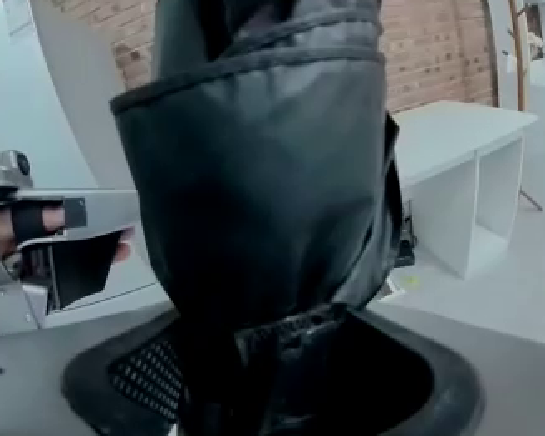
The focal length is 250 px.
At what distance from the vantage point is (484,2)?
36.05 inches

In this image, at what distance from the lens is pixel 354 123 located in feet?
0.210

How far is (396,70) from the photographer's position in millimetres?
1066

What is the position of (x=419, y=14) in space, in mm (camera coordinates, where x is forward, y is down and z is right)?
(933, -1037, 789)

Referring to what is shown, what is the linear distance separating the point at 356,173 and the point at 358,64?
0.031m

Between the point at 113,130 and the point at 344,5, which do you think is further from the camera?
the point at 113,130

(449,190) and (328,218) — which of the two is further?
(449,190)

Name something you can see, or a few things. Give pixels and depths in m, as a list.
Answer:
- folded black umbrella (266,168): 0.061 m

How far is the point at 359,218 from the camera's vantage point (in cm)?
7.7

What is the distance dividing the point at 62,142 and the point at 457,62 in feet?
6.061

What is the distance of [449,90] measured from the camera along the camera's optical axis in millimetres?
1164

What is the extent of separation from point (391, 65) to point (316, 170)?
53.97 inches

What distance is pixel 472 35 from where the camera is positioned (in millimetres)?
1017

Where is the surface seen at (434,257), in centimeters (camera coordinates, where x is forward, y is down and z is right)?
(121.6, 23.2, 85.4)

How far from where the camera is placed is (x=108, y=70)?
71.6 centimetres

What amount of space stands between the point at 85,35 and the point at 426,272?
1.744 meters

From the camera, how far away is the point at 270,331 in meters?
0.083

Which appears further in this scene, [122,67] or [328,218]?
[122,67]
